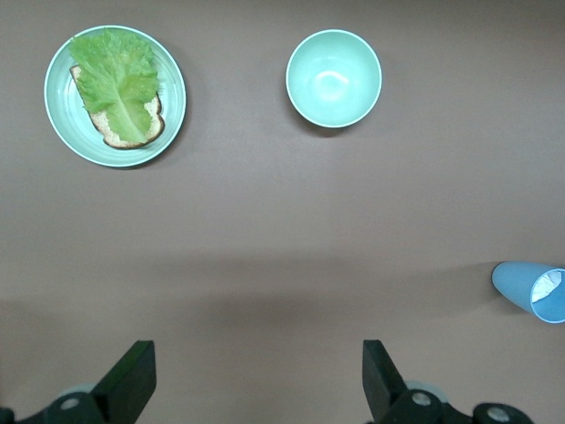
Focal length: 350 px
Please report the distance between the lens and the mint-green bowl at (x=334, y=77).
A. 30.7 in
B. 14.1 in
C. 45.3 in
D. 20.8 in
D
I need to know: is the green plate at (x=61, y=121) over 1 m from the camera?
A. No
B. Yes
A
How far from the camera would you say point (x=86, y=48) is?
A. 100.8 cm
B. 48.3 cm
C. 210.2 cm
B
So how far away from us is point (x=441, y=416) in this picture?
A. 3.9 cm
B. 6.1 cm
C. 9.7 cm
C
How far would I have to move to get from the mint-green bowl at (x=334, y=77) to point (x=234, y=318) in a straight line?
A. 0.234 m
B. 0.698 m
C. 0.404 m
C
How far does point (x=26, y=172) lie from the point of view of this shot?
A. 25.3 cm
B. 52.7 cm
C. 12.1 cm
B
